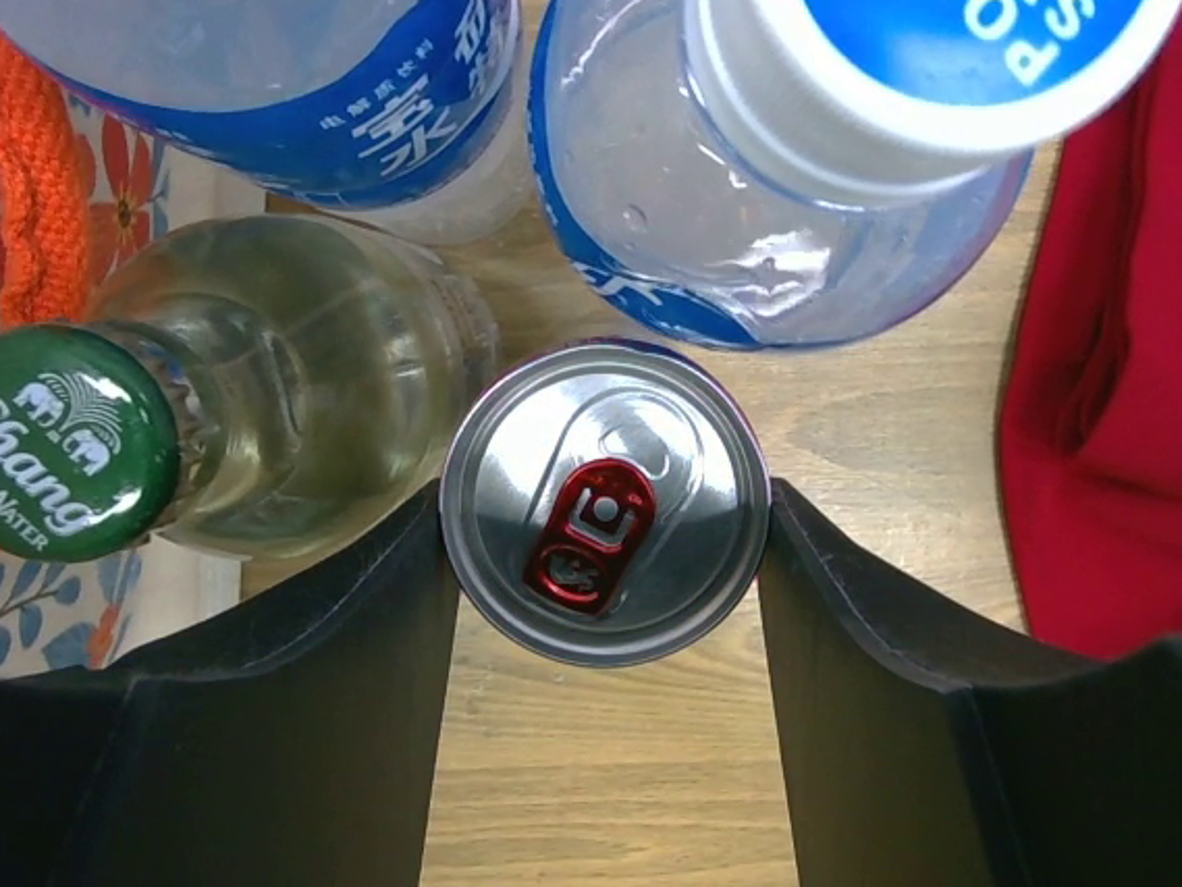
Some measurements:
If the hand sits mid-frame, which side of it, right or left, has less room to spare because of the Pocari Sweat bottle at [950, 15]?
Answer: right
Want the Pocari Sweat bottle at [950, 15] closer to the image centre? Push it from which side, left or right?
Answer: right
